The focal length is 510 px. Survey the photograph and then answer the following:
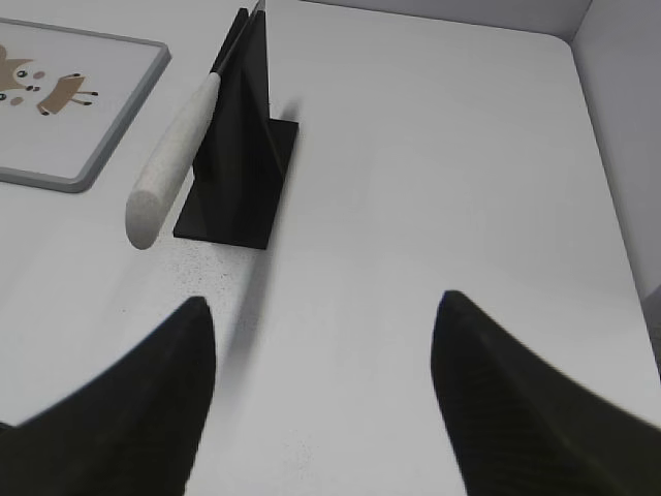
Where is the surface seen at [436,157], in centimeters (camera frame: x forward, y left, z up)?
(50.2, -10.3, 7.0)

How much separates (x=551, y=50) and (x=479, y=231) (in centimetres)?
31.6

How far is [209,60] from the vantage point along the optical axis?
1.868 ft

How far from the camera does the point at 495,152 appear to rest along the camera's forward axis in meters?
0.511

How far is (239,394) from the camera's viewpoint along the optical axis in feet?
1.143

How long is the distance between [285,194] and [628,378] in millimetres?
307

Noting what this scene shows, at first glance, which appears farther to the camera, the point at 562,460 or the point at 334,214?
the point at 334,214

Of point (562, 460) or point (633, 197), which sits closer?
point (562, 460)

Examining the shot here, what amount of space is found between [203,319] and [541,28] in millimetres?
678

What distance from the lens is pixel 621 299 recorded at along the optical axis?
41.6 cm

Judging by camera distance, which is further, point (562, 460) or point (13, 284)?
point (13, 284)

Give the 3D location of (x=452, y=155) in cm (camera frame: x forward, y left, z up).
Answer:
(50.5, -12.0, 7.3)

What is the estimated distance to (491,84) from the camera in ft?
1.899

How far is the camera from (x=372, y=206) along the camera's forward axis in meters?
0.459

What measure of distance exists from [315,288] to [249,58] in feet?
0.611

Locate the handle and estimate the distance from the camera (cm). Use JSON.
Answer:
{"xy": [172, 159], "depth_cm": 27.3}

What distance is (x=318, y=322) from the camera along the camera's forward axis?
38.5 centimetres

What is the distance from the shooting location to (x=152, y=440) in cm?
7.9
